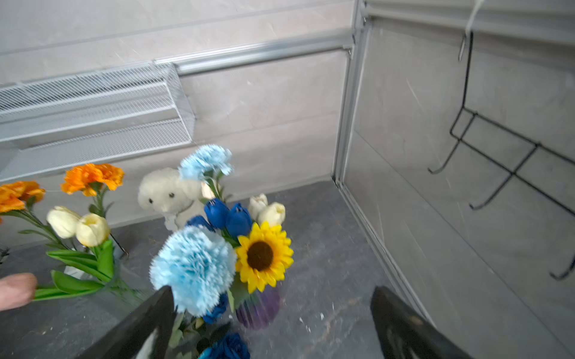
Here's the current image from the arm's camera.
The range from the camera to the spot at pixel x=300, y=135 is 64.3 cm.
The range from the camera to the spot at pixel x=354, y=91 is 56.8 cm.
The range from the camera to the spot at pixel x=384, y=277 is 49.5 cm.
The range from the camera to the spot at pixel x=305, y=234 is 59.6 cm.
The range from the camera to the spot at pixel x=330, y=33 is 47.7 cm.
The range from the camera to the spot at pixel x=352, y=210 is 64.6 cm.
